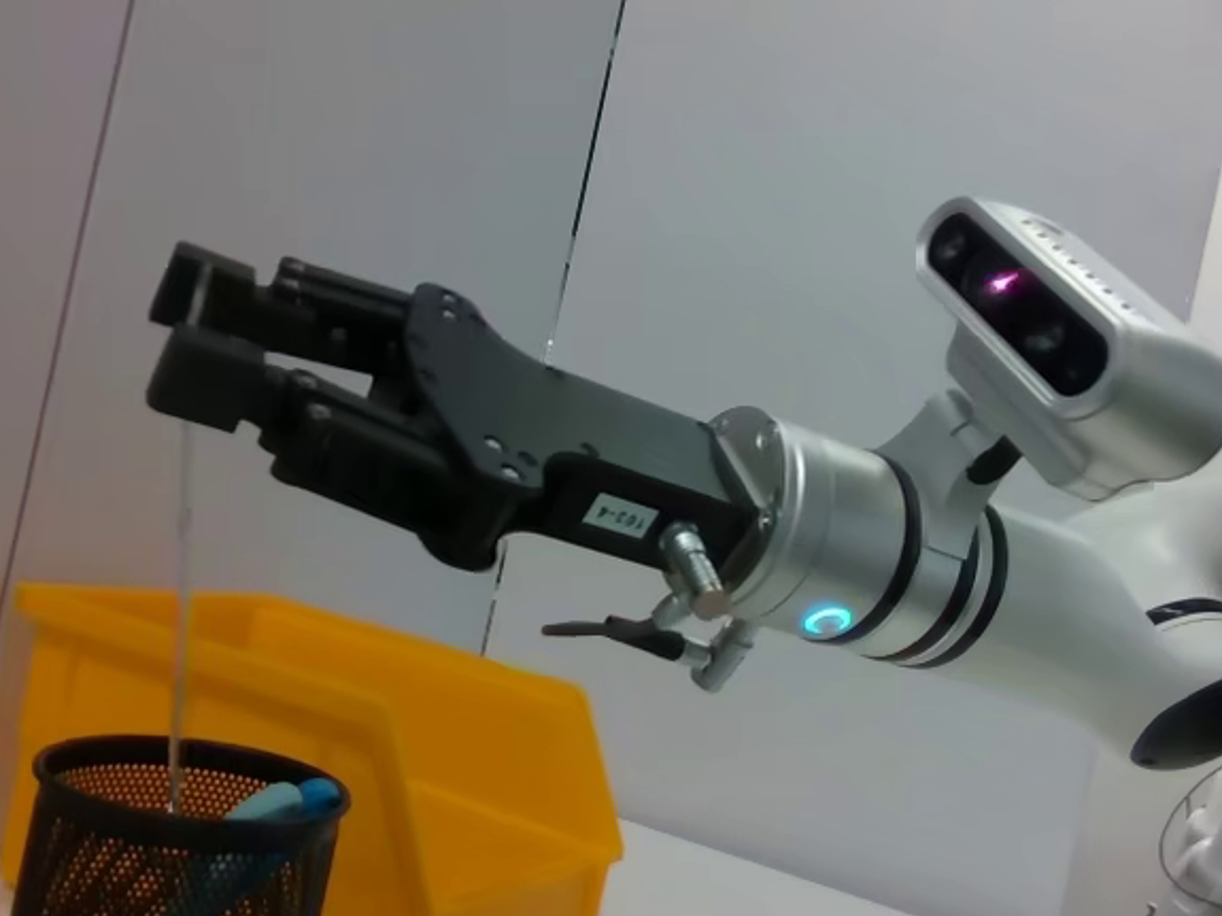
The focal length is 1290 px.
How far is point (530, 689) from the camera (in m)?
0.555
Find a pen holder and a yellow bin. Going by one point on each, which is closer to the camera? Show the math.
Pen holder: at (149, 910), depth ≈ 31.9 cm
Yellow bin: at (481, 834), depth ≈ 55.1 cm
Comparison: 31.9 < 55.1
Closer: pen holder
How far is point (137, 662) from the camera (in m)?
0.482
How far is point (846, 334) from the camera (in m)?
0.834
